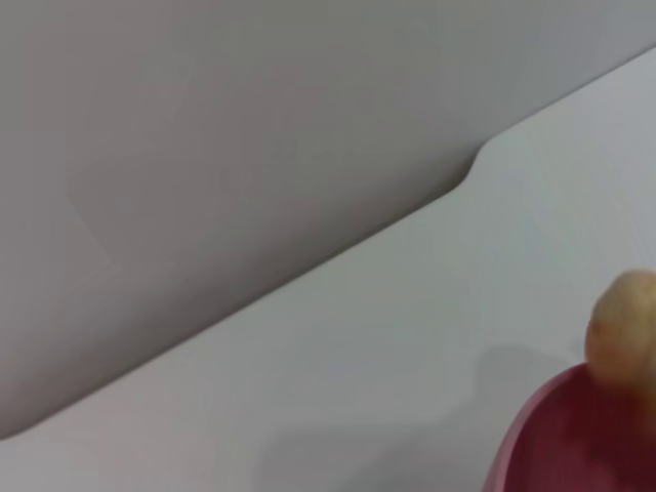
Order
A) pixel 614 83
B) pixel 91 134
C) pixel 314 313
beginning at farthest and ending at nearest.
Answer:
pixel 614 83 > pixel 314 313 > pixel 91 134

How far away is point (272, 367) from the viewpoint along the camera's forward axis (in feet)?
1.141

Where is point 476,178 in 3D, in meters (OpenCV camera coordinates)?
(0.105, -0.047, 0.423)

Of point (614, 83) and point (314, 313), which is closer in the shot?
point (314, 313)

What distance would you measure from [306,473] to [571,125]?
0.303 meters

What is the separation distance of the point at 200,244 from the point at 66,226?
0.078 metres

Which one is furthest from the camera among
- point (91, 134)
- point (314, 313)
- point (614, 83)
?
point (614, 83)

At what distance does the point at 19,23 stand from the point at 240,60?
96 millimetres

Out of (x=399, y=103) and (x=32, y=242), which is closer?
(x=32, y=242)

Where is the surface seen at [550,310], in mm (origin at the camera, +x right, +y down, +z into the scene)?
(128, 34, 350)

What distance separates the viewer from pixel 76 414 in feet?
1.128

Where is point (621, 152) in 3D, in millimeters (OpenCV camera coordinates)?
(201, -65, 423)

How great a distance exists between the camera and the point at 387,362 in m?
0.341

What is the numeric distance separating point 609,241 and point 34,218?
1.034 feet

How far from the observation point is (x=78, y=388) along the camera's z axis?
0.378 meters

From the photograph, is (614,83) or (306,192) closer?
(306,192)

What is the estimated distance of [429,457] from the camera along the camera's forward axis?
0.305 m

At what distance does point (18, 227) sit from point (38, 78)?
0.240ft

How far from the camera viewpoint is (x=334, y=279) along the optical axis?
0.382 m

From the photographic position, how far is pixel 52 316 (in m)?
0.332

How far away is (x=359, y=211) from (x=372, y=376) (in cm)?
12.5

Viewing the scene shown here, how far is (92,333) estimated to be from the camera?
35.6 centimetres

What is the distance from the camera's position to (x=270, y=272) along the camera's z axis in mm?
407
